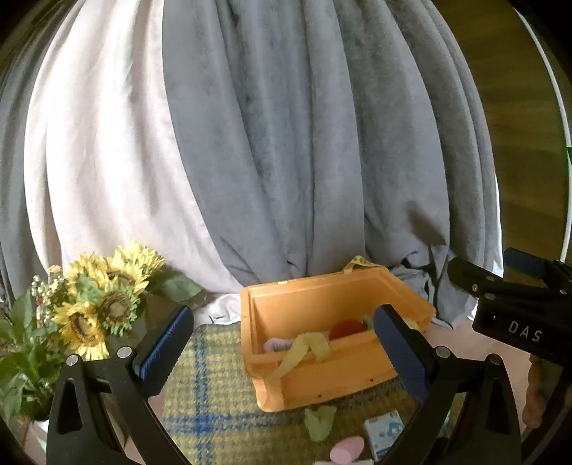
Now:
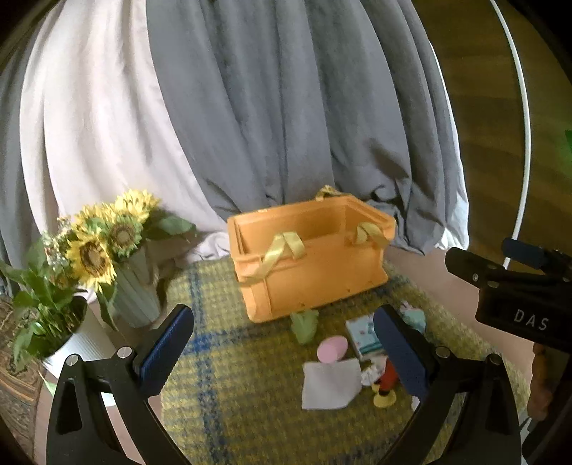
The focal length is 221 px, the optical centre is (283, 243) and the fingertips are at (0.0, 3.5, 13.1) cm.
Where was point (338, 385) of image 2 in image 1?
out of view
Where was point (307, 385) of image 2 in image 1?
out of view
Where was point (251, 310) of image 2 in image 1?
[260, 396]
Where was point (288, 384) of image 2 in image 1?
out of view
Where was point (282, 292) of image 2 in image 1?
[298, 382]
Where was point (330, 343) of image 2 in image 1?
[345, 446]
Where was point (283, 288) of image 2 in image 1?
[300, 379]
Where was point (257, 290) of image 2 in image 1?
[270, 381]
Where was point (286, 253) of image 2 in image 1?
[309, 357]
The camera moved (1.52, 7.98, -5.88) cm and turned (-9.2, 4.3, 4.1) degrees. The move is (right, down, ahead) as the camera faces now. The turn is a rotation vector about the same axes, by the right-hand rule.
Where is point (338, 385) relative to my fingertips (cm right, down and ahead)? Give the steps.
Match in image 1: out of view, so can't triangulate
Depth by eye ≈ 24.0 cm
Right of the camera ≈ 7.2 cm
Down from the camera ≈ 18.7 cm
From the fingertips = (right, down, depth) - fingertips = (7.2, 18.7, 24.0) - (0.0, 3.5, 13.1) = (7.2, 15.2, 10.9) cm
Is that point where the fingertips would close? no
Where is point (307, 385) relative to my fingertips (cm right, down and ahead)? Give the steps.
Match in image 1: out of view, so can't triangulate
Depth by eye ≈ 24.8 cm
Right of the camera ≈ 3.3 cm
Down from the camera ≈ 18.9 cm
From the fingertips = (right, down, depth) - fingertips = (3.3, 18.9, 24.8) - (0.0, 3.5, 13.1) = (3.3, 15.4, 11.7) cm
Is that point where the fingertips would close? no
